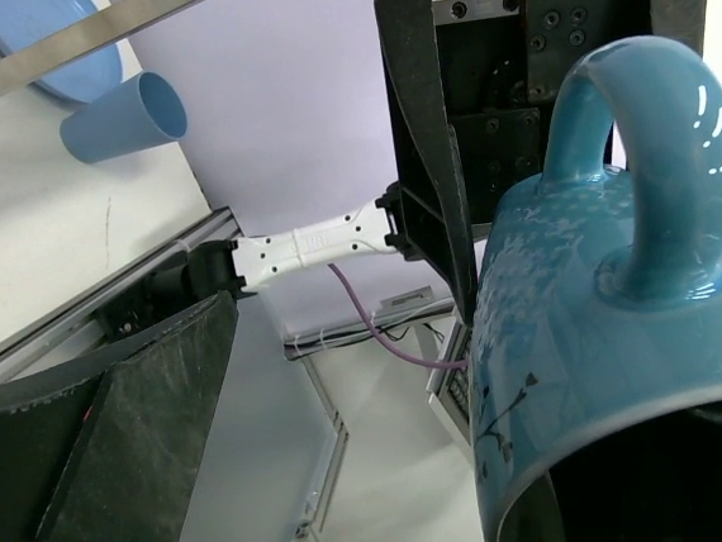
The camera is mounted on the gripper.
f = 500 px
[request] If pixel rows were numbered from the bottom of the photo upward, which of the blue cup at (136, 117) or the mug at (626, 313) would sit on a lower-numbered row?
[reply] The mug.
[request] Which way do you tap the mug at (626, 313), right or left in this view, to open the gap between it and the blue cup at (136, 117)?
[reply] Right.
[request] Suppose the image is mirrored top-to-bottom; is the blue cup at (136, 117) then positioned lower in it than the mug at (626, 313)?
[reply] Yes.
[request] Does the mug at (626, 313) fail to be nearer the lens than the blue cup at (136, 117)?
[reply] No.
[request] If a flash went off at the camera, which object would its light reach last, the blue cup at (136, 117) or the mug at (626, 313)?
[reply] The blue cup.
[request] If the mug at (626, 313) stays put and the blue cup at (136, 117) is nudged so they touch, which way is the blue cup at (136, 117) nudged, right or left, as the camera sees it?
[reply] Right.
